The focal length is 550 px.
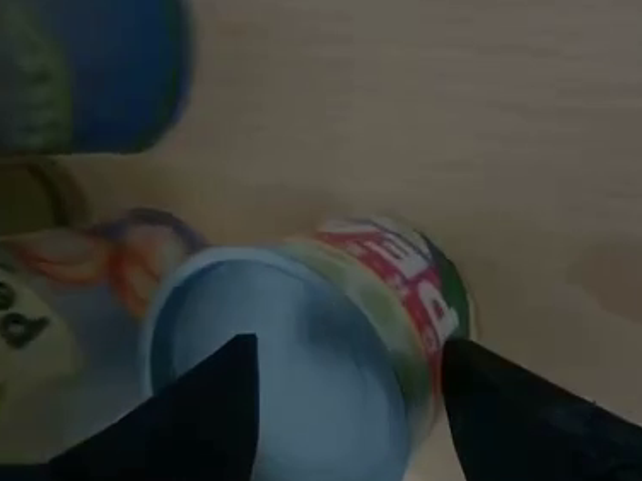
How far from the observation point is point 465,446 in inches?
3.69

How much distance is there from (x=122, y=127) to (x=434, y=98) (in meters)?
0.09

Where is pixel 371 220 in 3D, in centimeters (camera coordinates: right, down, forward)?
(1.3, -0.5, 14.5)

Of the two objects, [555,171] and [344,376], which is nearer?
[344,376]

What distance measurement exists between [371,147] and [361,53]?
2.4cm

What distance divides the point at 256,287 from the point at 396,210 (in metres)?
0.06

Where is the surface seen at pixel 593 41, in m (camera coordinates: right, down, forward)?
(0.059, -0.043, 0.123)

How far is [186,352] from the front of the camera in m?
0.12

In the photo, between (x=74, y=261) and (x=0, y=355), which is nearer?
(x=0, y=355)

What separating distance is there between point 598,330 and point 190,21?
14.5cm

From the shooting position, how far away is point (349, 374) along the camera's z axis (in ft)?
0.32

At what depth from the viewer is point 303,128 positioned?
0.526 feet

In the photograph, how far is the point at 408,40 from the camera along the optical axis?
142mm

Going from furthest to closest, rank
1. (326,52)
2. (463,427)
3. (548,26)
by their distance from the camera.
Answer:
(326,52)
(548,26)
(463,427)

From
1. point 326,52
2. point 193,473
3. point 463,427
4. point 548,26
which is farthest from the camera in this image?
point 326,52

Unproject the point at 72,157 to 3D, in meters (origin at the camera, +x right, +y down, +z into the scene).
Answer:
(-0.094, -0.031, 0.209)

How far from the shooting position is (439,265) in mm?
136

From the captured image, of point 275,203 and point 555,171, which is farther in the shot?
point 275,203

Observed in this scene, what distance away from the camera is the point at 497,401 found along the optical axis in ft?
0.27

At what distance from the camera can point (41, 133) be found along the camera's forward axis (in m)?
0.14

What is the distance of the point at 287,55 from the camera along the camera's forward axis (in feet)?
0.52

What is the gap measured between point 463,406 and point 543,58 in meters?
0.08
